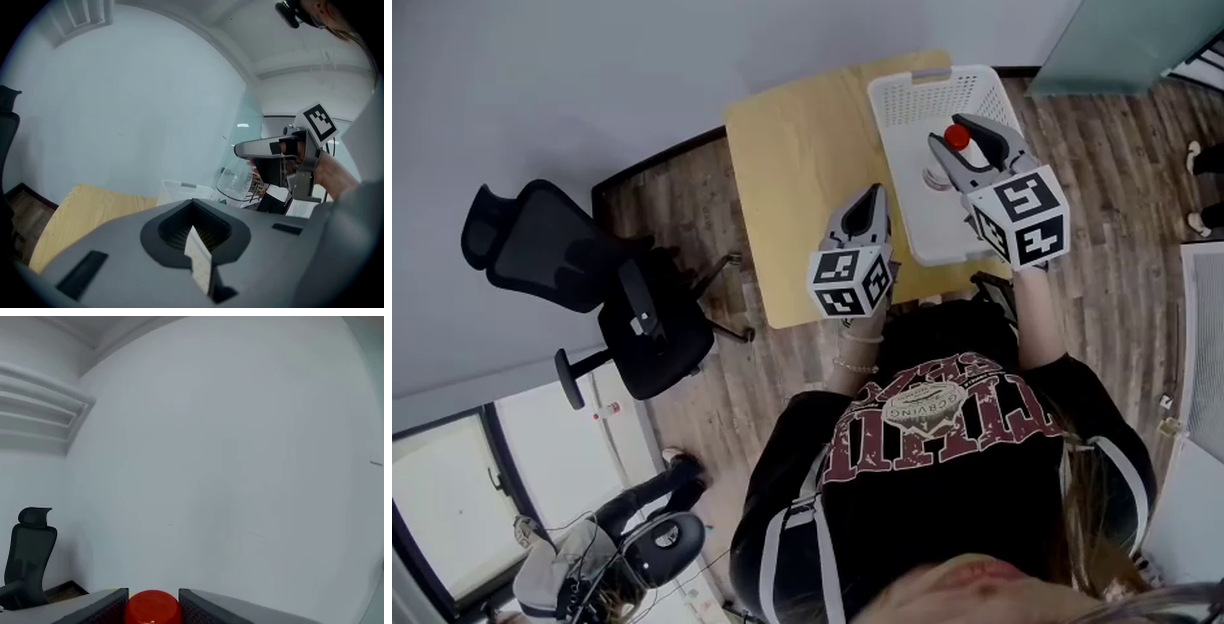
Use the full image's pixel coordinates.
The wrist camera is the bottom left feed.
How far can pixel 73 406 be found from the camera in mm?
1188

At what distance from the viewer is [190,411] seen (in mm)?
873

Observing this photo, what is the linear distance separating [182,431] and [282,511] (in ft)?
2.099

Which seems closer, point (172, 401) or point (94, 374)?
point (172, 401)

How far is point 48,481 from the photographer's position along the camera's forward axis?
1109 mm

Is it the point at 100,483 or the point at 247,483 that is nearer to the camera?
the point at 247,483

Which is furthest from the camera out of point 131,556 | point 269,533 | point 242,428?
point 131,556

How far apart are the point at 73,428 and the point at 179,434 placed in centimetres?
120.9

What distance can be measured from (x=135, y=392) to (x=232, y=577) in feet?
4.265

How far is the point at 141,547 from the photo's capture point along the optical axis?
0.843 m

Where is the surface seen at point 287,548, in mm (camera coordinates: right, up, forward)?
(456, -323, 611)

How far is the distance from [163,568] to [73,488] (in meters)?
1.146

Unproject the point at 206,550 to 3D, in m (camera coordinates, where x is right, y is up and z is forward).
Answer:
(0.092, -0.404, 0.721)

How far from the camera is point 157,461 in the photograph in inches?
35.24

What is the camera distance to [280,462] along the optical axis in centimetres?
69.2

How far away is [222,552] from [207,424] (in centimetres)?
65.2

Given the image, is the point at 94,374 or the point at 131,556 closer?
the point at 131,556

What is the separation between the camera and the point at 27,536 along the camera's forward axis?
24.33 inches

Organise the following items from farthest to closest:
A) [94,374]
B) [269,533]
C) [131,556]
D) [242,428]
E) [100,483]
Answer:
[94,374] > [100,483] > [131,556] > [242,428] > [269,533]

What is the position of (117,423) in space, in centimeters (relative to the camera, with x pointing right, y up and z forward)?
(-52.5, 36.5, 105.8)

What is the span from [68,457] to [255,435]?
1.621 meters

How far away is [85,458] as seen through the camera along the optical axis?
1.153 meters

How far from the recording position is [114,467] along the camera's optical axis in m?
1.009
